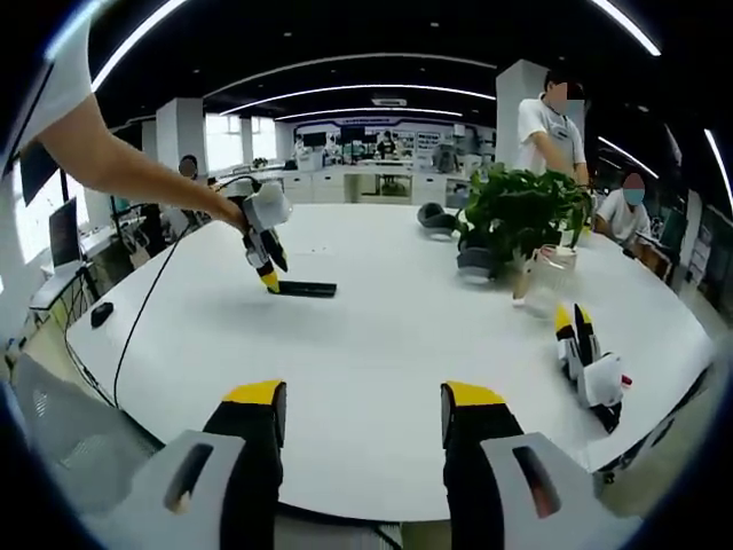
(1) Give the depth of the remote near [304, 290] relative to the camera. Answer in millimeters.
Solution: 482 mm
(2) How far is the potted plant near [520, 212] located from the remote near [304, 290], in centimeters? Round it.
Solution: 50 cm
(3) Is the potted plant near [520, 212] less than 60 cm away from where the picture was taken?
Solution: Yep
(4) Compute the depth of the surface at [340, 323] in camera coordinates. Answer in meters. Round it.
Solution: 0.40 m
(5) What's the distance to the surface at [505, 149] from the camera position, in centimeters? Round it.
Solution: 223 cm
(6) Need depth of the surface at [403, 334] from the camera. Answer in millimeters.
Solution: 378 mm
